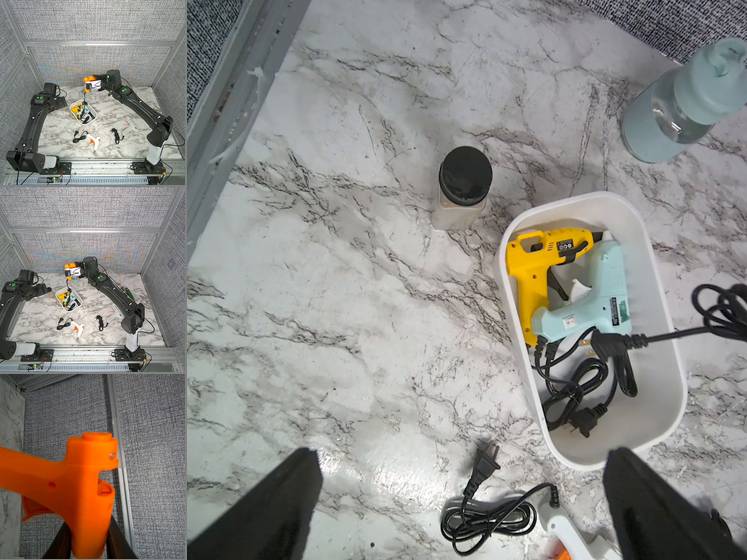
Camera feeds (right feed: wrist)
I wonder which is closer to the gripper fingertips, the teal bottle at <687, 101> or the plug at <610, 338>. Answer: plug
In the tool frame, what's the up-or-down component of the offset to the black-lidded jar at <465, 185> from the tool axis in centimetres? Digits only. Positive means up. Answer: 4.2
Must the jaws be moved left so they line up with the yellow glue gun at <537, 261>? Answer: No.
